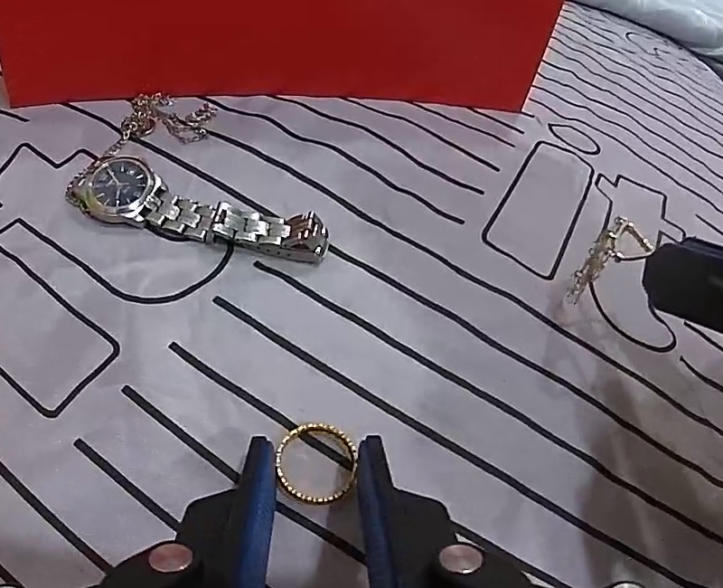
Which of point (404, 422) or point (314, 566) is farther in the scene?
point (404, 422)

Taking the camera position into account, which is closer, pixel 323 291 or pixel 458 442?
pixel 458 442

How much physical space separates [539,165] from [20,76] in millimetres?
213

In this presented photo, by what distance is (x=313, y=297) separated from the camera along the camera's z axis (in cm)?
15.9

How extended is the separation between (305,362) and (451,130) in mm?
124

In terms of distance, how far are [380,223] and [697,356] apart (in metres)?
0.124

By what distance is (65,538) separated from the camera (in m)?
0.104

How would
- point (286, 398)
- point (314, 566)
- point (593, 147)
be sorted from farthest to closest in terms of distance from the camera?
point (593, 147)
point (286, 398)
point (314, 566)

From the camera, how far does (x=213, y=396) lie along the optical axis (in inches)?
5.28

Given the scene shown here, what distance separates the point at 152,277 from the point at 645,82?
0.318m

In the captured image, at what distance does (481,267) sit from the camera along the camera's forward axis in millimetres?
178

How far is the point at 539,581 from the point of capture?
0.394 feet

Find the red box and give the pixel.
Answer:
[269,28]

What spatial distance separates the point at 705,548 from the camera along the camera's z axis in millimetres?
131

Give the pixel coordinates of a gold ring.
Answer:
(316, 464)

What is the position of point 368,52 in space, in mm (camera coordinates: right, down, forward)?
(4, -95, 205)

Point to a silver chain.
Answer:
[170,118]

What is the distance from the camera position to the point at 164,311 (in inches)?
5.73

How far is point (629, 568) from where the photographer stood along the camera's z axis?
12.5cm

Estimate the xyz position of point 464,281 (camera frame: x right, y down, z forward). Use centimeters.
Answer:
(3.2, -0.4, 17.2)

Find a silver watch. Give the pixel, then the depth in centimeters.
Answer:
(188, 209), 16.6 centimeters
